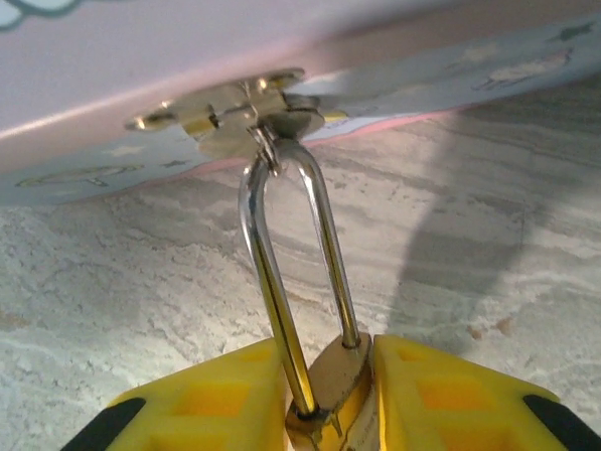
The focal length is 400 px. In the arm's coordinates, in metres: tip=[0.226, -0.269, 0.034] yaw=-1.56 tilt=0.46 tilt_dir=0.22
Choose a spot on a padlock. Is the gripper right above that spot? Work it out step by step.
Padlock: pixel (333, 396)
Where the gripper would land: (329, 358)
Gap right in the picture ≈ 0.002 m
Gap up in the picture ≈ -0.004 m
Picture right, in the arm's axes = (cos(yaw), sin(yaw)) = (cos(-1.56), sin(-1.56)) = (0.011, -1.000)
Picture up, in the arm's axes = (-sin(yaw), cos(yaw)) = (1.000, 0.011)
Move = gap right × picture right + gap up × picture up = 0.002 × (0.011, -1.000) + (-0.004) × (1.000, 0.011) = (-0.004, -0.002) m
New position = tip + move = (0.226, -0.269) + (-0.004, -0.002) = (0.222, -0.271) m
Length of the move = √((-0.004)² + (-0.002)²) = 0.004 m
Lined up (within 0.02 m)? 0.004 < 0.02, so yes
